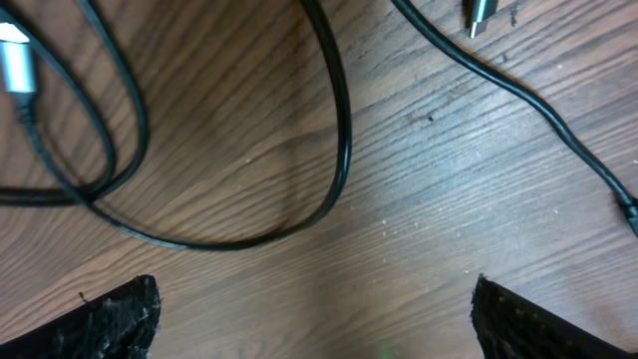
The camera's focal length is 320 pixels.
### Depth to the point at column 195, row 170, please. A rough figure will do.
18 centimeters

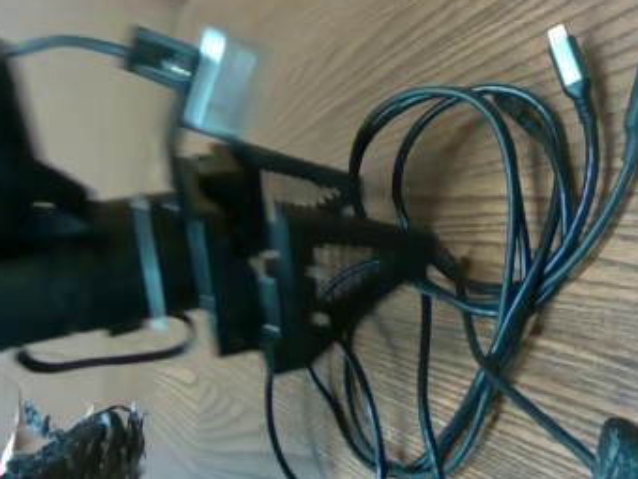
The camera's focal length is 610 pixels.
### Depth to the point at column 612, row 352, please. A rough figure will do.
21 centimeters

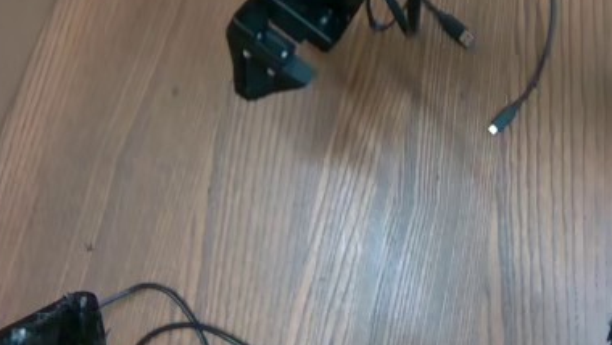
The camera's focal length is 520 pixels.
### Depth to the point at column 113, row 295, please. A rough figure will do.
53 centimeters

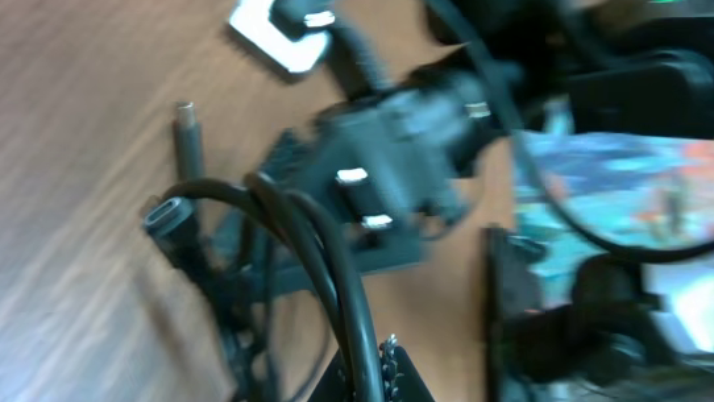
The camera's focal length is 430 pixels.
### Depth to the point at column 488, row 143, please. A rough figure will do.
23 centimeters

